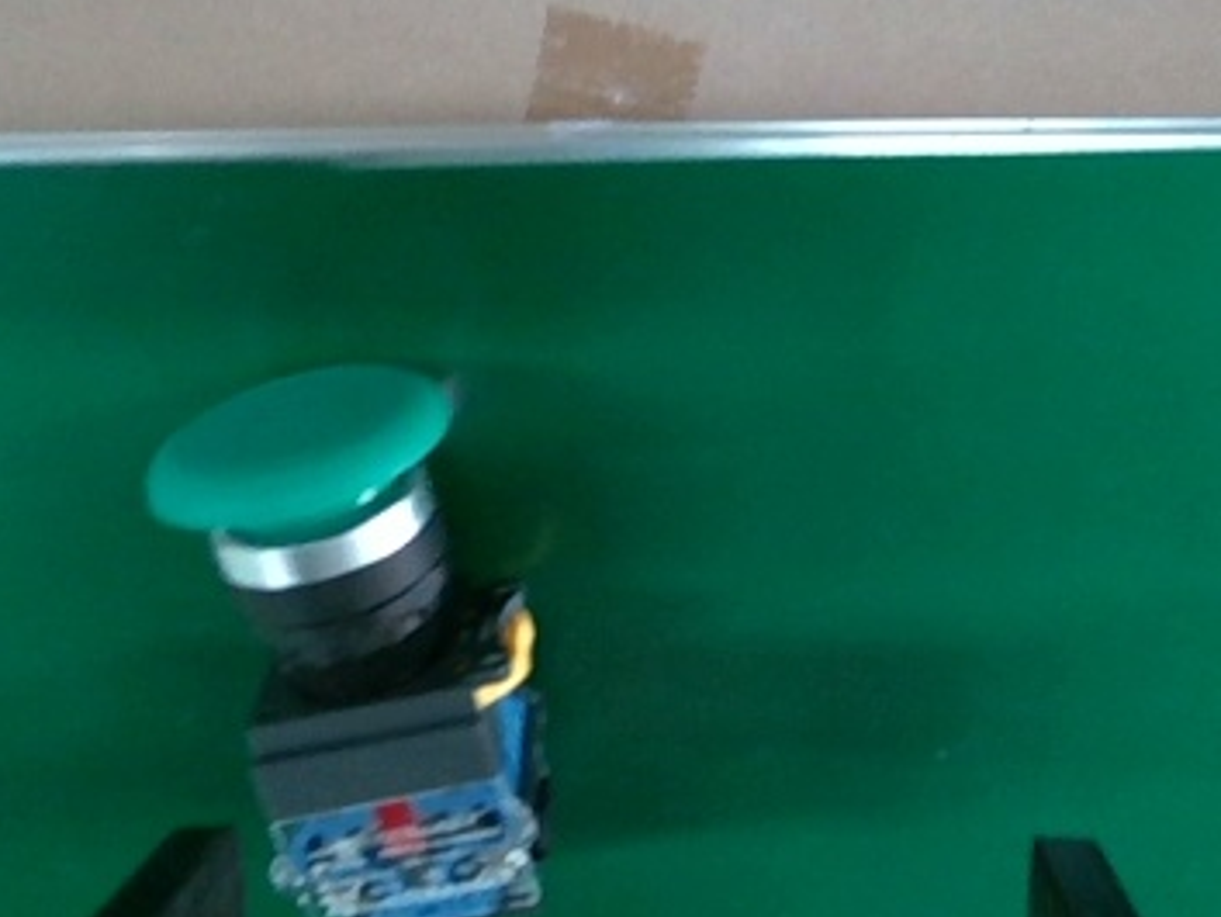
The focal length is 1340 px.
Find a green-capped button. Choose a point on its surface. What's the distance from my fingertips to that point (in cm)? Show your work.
Where the fingertips would meet: pixel (650, 870), depth ≈ 16.4 cm
Green-capped button: pixel (295, 455), depth ≈ 17.1 cm
Forward = object depth − fingertip depth = 17.1 − 16.4 = 0.7 cm
Right of the fingertips ≈ -4.6 cm
Down from the fingertips ≈ -5.1 cm
Straight-line distance = √(forward² + right² + down²) = √(0.7² + (-4.6)² + (-5.1)²) = 6.9 cm
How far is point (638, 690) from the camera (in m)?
0.206
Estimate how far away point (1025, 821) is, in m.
0.217
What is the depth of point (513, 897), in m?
0.182
